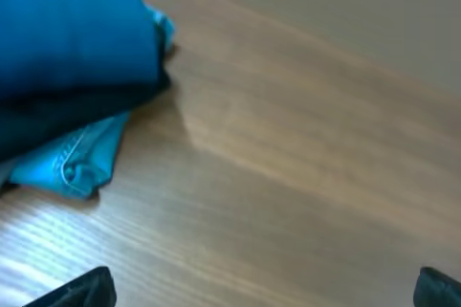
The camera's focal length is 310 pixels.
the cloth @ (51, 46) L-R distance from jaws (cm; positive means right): -18.3
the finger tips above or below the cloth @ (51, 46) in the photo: below
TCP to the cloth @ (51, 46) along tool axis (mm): 209
